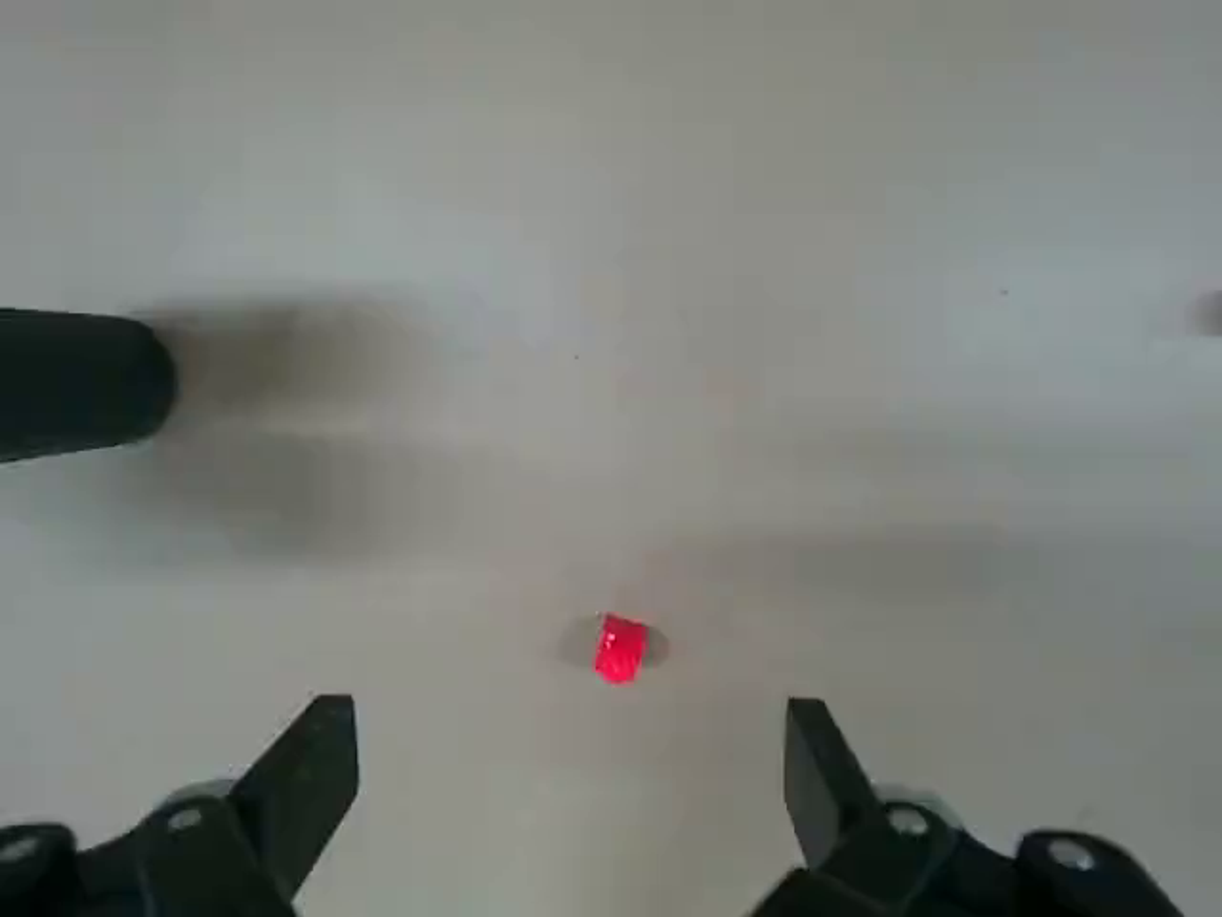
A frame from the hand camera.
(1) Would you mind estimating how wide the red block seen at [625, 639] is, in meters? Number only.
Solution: 0.036
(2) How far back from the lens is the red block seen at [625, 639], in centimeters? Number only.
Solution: 55.1
